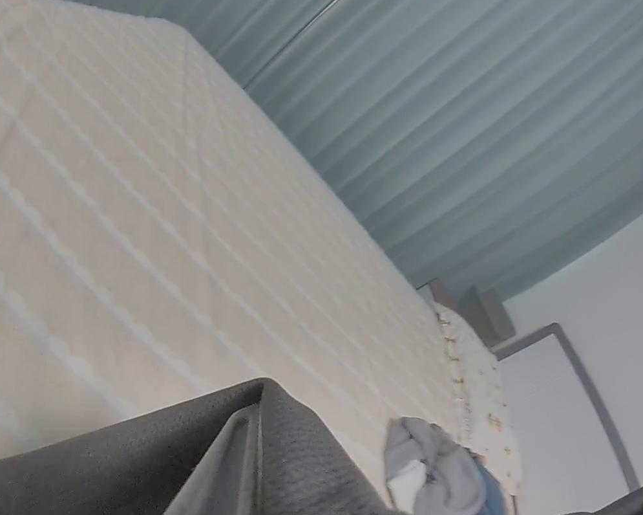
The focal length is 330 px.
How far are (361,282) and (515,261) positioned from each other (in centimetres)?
116.9

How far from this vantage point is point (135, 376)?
11.10 inches

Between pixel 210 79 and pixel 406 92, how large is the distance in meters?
0.782

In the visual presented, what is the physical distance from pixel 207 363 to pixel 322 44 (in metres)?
1.256

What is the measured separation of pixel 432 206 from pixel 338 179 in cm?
44.7

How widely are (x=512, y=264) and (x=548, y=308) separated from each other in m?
0.288

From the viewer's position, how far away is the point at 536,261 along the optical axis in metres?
1.657

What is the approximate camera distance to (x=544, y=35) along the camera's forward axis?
1.081 meters

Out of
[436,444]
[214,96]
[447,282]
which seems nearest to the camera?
[436,444]

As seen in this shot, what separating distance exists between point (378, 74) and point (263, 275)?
41.65 inches

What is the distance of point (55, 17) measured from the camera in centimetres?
42.3

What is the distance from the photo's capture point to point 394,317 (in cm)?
99.4

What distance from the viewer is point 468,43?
44.69 inches

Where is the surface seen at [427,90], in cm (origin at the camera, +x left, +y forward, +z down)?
(-44.1, 124.9, -65.7)

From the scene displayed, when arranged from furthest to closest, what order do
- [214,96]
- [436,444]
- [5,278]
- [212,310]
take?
[214,96] > [436,444] > [212,310] > [5,278]

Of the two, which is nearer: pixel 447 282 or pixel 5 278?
pixel 5 278

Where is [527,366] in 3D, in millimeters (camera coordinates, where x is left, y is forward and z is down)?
(-936, 1390, 490)

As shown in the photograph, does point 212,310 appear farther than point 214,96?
No

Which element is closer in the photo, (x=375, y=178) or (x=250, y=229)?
(x=250, y=229)

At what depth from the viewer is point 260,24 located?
1.133 meters

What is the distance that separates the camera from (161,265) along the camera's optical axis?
0.382m

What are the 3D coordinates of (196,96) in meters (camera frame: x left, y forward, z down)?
(0.297, 0.725, -0.394)

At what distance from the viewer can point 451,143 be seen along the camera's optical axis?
1358 millimetres
